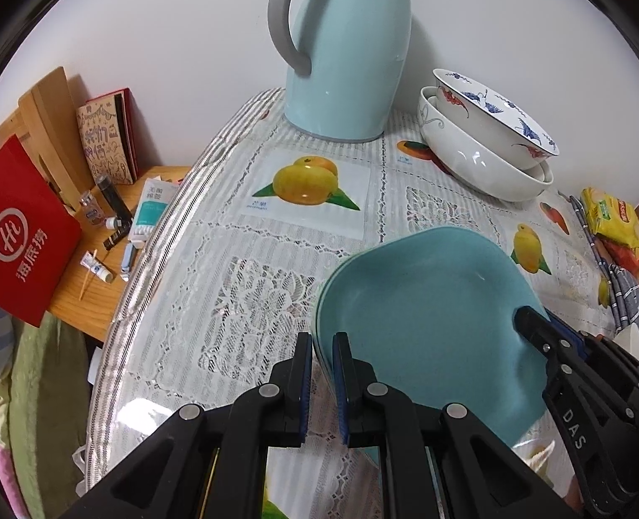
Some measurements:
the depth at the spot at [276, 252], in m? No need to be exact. Roughly 0.18 m
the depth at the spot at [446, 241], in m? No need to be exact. Roughly 0.15 m
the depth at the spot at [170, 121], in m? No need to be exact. Roughly 0.39 m
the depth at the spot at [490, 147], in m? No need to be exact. Roughly 0.20 m
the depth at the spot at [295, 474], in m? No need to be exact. Roughly 0.11 m
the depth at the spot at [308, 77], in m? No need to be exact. Roughly 0.21 m
